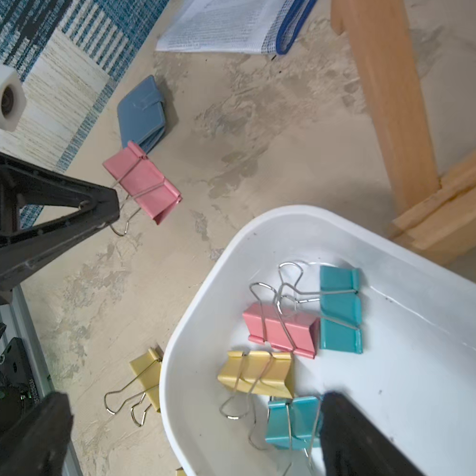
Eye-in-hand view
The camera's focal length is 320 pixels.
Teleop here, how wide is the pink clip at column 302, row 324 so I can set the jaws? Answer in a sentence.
Side to side, the width of the pink clip at column 302, row 324 is about 1.1 in.
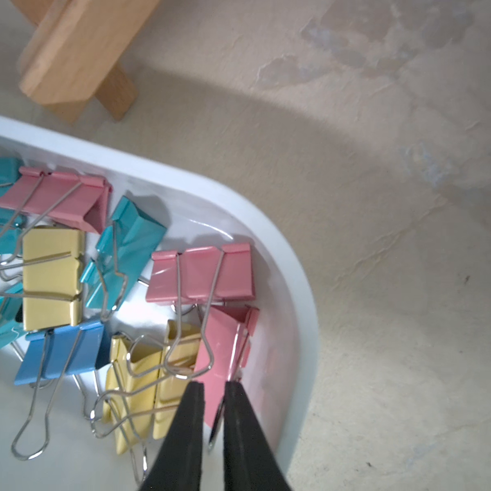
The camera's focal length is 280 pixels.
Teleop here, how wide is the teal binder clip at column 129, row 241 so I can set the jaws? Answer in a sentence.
Side to side, the width of the teal binder clip at column 129, row 241 is about 1.0 in.
